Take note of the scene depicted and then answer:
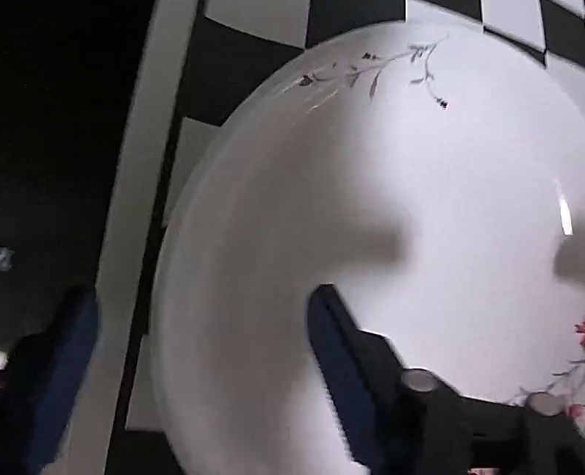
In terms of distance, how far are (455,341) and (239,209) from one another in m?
0.104

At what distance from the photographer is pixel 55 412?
0.242 feet

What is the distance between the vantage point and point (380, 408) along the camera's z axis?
75mm

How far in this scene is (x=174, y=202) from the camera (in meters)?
0.140

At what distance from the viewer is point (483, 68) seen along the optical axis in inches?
6.33

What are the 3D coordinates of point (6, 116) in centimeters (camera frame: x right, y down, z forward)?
(-9.2, -3.8, 12.2)

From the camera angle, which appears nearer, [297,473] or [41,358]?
[41,358]

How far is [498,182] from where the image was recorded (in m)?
0.176

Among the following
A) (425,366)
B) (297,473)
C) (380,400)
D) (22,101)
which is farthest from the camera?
(425,366)

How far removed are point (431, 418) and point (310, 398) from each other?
0.299 ft

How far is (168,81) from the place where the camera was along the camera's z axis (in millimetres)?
135

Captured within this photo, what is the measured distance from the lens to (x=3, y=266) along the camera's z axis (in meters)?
0.125

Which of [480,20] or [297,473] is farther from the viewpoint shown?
[480,20]

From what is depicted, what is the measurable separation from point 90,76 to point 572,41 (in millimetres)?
232

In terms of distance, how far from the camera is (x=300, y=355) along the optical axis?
0.504 feet

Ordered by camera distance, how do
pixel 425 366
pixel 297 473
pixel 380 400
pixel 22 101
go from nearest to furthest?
pixel 380 400, pixel 22 101, pixel 297 473, pixel 425 366

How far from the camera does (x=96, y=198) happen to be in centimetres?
13.2

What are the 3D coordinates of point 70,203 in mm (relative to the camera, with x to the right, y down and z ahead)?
(-69, -10, 130)

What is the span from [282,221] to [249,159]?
24 millimetres

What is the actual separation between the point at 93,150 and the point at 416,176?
0.377 feet

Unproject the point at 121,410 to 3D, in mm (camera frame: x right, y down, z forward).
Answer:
(-55, 61, 139)

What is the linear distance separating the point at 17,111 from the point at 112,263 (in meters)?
0.060

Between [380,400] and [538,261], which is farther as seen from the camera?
[538,261]
